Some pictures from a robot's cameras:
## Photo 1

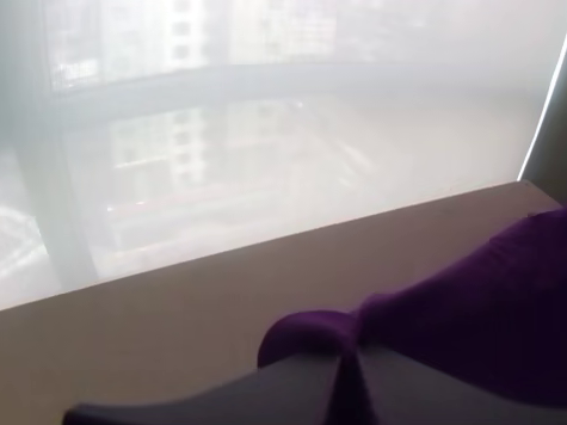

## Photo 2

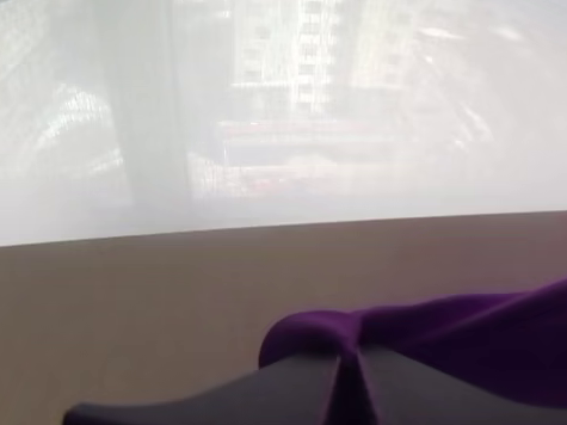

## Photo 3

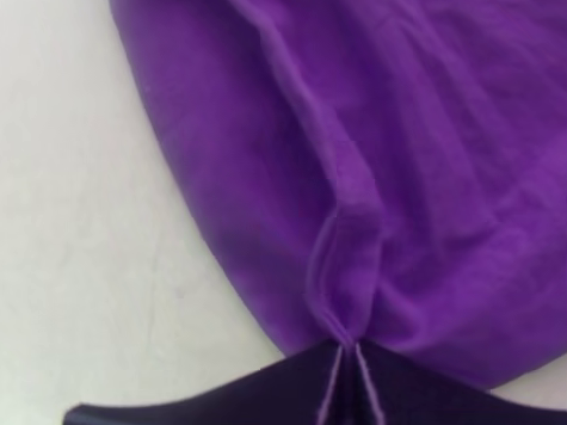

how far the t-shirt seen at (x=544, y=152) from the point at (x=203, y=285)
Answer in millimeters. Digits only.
117
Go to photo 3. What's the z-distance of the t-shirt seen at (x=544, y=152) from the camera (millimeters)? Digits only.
116
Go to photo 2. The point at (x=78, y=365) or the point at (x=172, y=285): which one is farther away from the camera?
point at (x=172, y=285)
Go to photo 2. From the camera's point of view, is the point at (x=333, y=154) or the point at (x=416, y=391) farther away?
point at (x=333, y=154)
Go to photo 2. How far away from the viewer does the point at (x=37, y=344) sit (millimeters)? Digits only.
215
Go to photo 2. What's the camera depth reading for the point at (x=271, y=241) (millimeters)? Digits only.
277
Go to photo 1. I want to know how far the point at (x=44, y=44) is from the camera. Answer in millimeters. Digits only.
538
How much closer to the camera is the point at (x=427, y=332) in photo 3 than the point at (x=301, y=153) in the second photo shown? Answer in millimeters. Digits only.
412
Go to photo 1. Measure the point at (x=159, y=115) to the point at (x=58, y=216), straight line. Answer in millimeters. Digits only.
275
